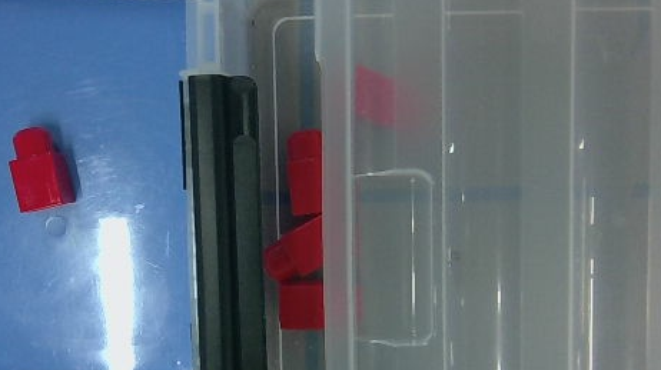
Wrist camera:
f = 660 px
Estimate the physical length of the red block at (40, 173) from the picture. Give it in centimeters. My estimate is 5.8 centimeters.
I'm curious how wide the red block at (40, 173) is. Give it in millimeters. Somewhere near 38 millimeters.
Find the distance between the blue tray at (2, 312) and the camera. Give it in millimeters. That's 498 millimeters.
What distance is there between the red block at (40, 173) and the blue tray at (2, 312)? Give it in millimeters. My estimate is 112 millimeters.
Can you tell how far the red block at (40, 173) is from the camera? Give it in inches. 18.5 inches or so.
